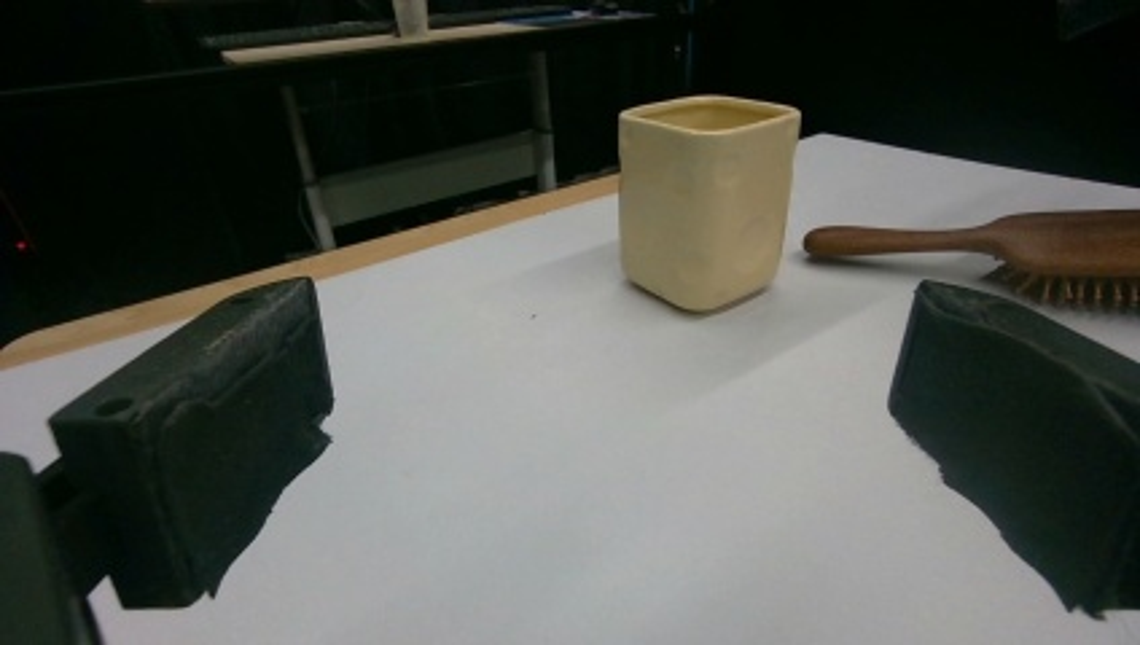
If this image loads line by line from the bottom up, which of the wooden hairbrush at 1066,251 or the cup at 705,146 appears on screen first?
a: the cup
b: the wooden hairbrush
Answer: b: the wooden hairbrush
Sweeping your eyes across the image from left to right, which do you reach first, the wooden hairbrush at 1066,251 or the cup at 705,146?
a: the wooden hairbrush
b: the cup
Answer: b: the cup
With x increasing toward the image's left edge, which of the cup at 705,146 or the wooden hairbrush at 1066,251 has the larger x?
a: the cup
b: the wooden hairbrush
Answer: a: the cup
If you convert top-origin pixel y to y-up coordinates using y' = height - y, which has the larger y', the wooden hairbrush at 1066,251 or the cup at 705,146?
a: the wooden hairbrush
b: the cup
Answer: b: the cup
